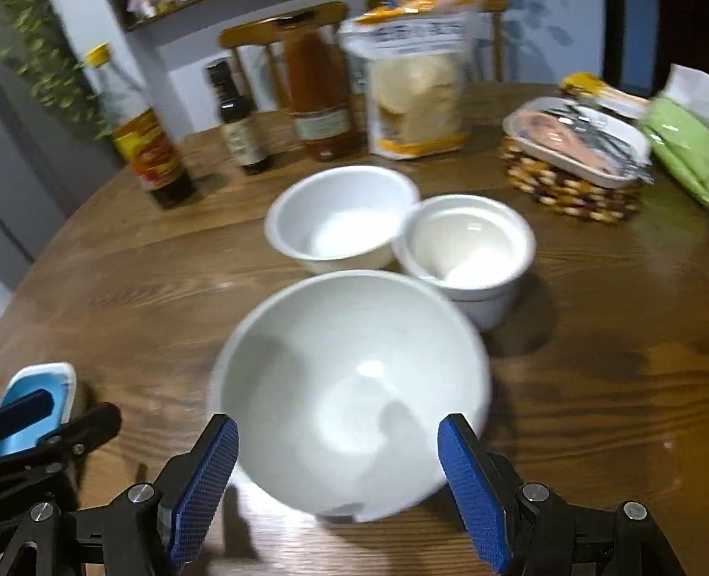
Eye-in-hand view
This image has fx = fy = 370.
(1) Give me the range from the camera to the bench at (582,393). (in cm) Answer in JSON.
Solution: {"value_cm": 20.4}
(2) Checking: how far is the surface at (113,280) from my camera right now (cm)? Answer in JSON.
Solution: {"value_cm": 38.1}
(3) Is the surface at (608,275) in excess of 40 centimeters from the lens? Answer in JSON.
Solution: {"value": false}
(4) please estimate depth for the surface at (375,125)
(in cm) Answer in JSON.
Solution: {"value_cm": 39.5}
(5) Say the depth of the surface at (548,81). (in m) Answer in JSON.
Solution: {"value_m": 1.188}
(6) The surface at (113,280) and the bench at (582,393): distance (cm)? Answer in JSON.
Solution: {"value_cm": 48.6}
